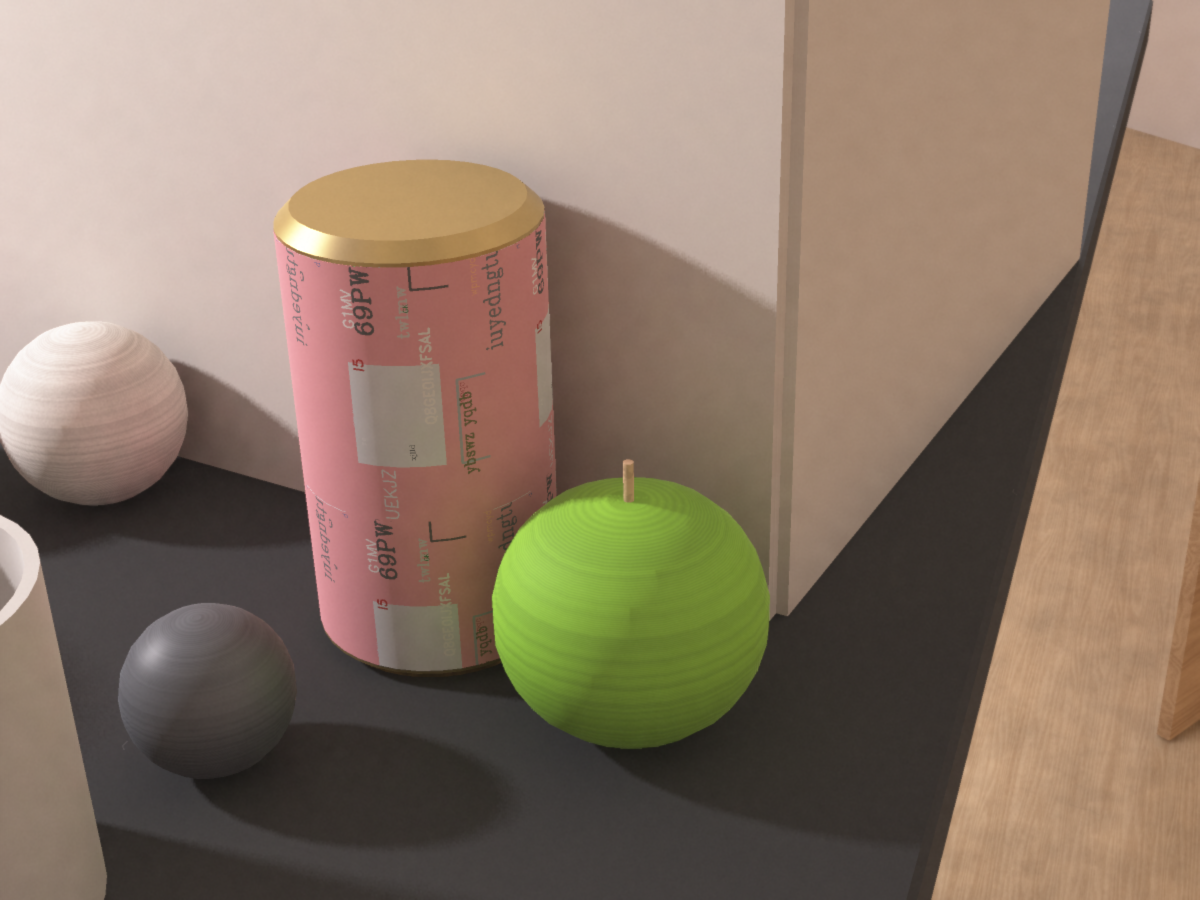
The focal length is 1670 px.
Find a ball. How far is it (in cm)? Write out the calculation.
Position in the image: (92, 413)
Endpoints: (94, 321), (94, 504)
Span in pixels = 504 - 321 = 183 px
Physical span ≈ 5.5 cm
Depth = focal length · physical span / span in pixels = 1670 · 5.5 / 183 = 50.2 cm
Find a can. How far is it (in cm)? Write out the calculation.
Position in the image: (417, 399)
Endpoints: (403, 160), (450, 675)
Span in pixels = √((450 - 403)² + (675 - 160)²) = 517 px
Physical span ≈ 13.3 cm
Depth = focal length · physical span / span in pixels = 1670 · 13.3 / 517 = 43.0 cm
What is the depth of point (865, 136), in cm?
43.2
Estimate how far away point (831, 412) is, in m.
0.456
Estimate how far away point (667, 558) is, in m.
0.381
